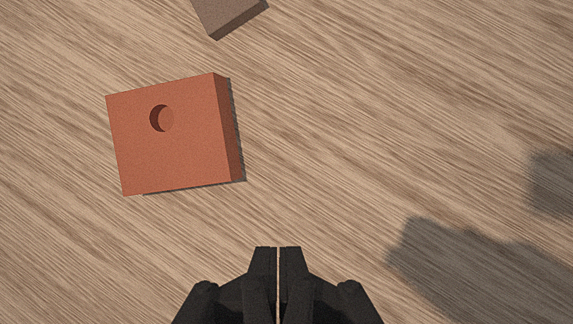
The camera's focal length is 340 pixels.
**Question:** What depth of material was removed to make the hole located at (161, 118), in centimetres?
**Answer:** 1.5 cm

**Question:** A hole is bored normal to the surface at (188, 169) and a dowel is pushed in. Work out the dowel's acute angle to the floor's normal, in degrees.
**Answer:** 0°

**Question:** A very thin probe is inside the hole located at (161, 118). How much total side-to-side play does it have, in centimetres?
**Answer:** 3.0 cm

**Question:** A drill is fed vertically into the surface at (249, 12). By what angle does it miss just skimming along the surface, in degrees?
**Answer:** 1°

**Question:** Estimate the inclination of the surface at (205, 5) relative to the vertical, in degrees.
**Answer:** 90°

